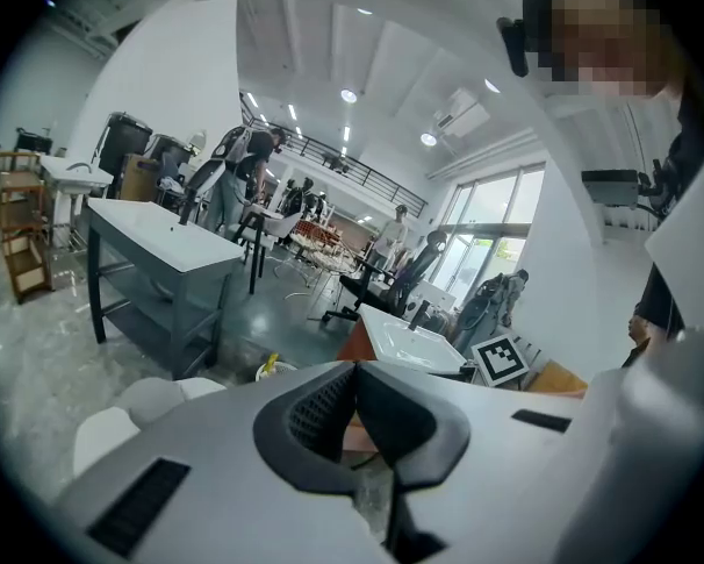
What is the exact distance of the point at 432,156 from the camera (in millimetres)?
5830

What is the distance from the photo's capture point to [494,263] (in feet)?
11.389

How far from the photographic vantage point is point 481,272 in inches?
147.04

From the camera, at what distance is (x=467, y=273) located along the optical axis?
4.253 meters

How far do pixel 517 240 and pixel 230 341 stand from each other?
5.059m

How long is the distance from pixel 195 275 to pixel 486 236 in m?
5.585

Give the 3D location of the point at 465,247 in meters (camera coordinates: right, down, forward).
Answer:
(3.419, -1.037, 4.689)

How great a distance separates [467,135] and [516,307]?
217.27 inches

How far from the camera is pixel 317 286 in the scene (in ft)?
8.589

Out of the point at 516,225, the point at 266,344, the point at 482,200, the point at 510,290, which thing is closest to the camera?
the point at 266,344

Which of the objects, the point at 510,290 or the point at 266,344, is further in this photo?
the point at 510,290

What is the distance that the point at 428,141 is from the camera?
501.9cm

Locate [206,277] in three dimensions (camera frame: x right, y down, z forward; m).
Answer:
(-0.574, -0.014, 0.579)

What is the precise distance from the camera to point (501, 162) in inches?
137.05

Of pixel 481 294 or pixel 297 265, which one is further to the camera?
pixel 297 265

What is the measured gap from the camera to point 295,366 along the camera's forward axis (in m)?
1.041

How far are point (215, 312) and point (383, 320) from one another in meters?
0.906

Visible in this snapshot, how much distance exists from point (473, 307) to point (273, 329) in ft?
7.094

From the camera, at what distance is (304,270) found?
3.132 m

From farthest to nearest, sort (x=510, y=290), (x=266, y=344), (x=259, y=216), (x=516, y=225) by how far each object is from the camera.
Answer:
1. (x=516, y=225)
2. (x=510, y=290)
3. (x=259, y=216)
4. (x=266, y=344)

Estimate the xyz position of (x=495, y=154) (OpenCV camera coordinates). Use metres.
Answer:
(4.128, -3.657, 3.461)

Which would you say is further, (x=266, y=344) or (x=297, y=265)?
(x=297, y=265)

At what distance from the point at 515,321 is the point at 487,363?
3221 millimetres
